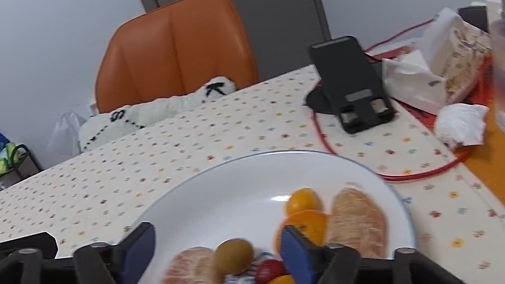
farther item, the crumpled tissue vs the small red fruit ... The crumpled tissue.
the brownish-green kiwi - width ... 0.029m.
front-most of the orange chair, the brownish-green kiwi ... The brownish-green kiwi.
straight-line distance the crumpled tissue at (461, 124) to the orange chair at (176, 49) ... 0.709m.
